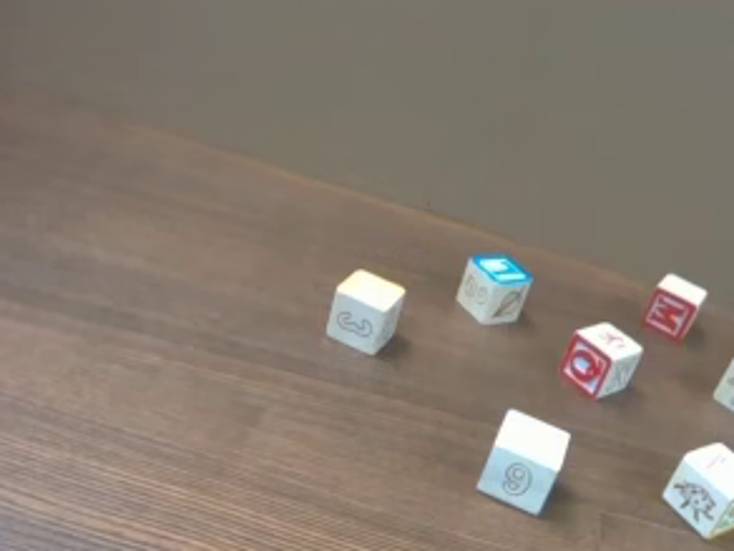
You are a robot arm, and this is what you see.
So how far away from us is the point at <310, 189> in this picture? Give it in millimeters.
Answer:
I'd estimate 607 mm.
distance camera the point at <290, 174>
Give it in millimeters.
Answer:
Its depth is about 621 mm.
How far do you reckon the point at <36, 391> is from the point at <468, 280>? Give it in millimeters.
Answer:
About 253 mm.
